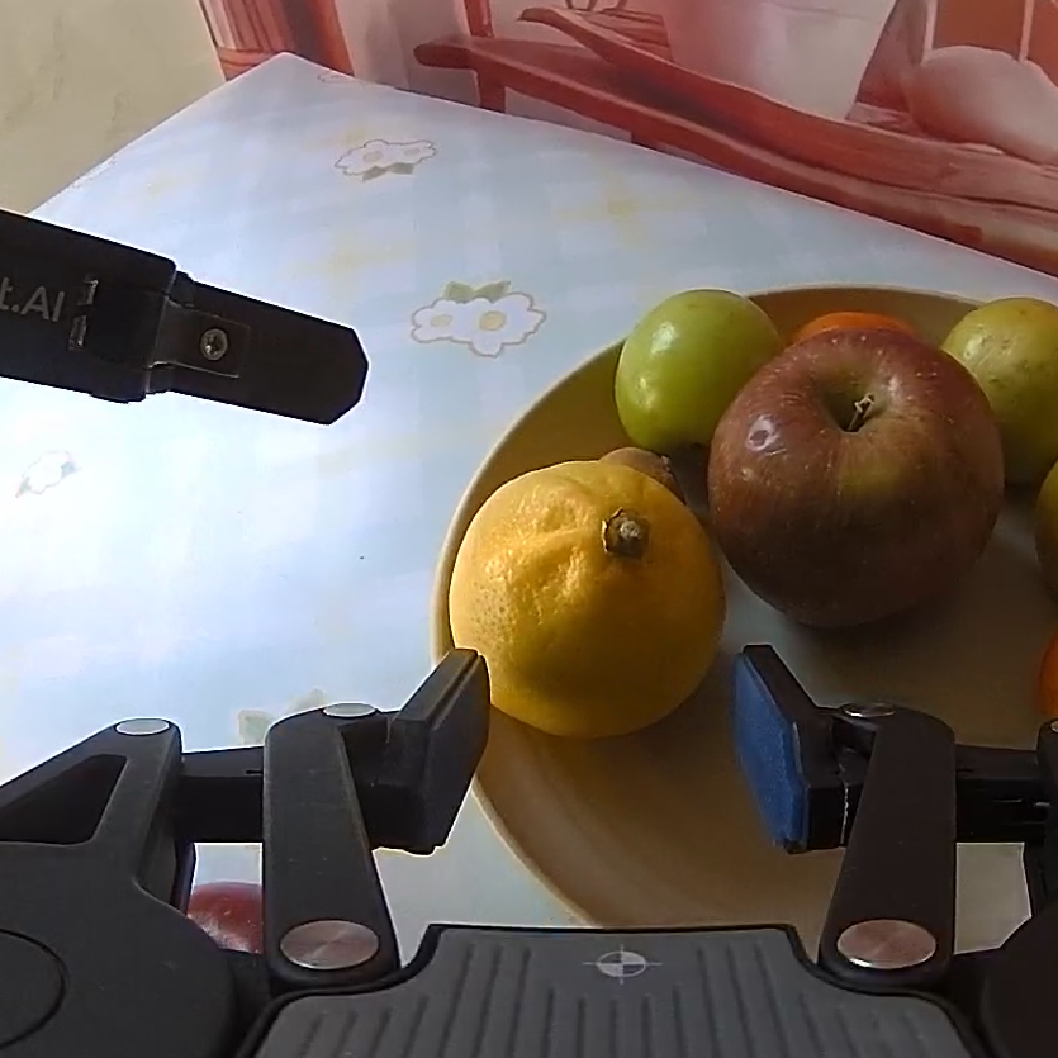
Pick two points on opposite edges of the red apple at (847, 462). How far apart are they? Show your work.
True size ≈ 6.0 cm
Opposite edges: (791, 348), (918, 603)
Size in the image = √((918 − 791)² + (603 − 348)²) = 285 px
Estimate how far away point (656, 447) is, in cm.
23.5
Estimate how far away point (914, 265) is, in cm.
32.3
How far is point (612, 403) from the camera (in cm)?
25.1
